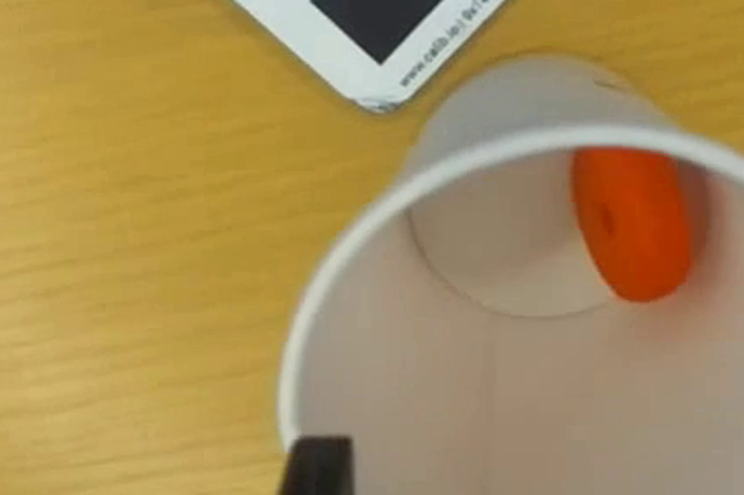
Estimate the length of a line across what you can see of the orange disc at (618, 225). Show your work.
True size ≈ 2.4 cm
Endpoints: (578, 229), (693, 218)
Apparent size = √((693 - 578)² + (229 - 218)²) = 116 px
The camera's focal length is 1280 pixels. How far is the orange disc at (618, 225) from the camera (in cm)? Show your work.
Distance from the camera = focal length × true size / apparent size = 1280 × 2.4 / 116 = 26.5 cm
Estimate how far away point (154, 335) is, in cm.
30.4
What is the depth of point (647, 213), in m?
0.259
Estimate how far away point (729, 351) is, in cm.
24.4
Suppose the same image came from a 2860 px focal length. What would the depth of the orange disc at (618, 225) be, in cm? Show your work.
Distance from the camera = focal length × true size / apparent size = 2860 × 2.4 / 116 = 59.2 cm
